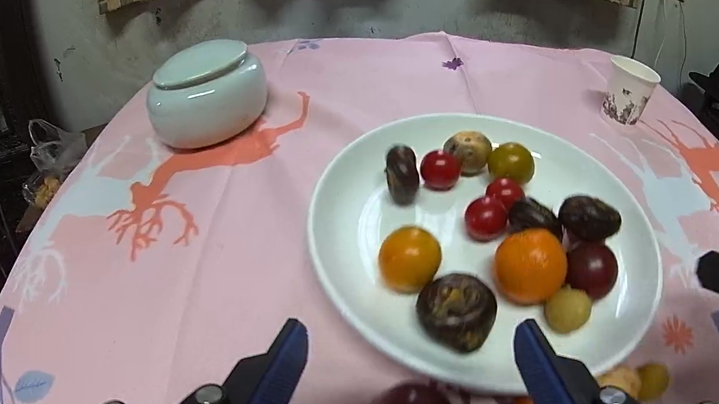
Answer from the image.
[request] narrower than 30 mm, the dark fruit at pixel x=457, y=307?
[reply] No
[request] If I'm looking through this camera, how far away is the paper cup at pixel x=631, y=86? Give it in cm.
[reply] 35.8 cm
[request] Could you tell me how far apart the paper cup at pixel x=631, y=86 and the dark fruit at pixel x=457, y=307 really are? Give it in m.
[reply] 0.368 m
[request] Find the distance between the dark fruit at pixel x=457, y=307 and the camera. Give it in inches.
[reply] 7.4 in
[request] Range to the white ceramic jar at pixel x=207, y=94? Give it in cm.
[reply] 29.0 cm
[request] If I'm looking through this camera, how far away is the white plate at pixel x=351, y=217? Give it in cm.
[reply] 26.1 cm
